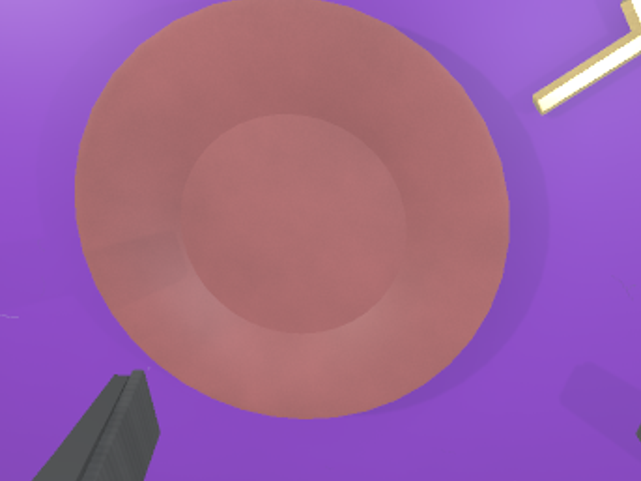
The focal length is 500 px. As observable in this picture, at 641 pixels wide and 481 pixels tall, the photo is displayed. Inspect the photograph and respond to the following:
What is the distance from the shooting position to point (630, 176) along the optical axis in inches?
6.85

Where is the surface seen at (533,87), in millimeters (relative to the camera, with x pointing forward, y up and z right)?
(169, 49, 70)

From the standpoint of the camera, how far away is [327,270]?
7.68 inches

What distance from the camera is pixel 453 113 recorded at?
0.523 ft

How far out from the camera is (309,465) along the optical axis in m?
0.235

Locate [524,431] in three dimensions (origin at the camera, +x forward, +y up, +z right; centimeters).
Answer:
(21.4, -8.6, 9.2)

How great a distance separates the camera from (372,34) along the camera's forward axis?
0.507ft

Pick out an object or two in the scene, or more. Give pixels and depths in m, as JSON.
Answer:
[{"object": "plate", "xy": [292, 206], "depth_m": 0.189}, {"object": "hex key", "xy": [610, 57], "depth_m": 0.158}]

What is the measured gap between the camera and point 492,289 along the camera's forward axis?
17.5 cm

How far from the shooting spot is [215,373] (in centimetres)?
20.6

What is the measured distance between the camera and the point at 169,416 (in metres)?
0.235
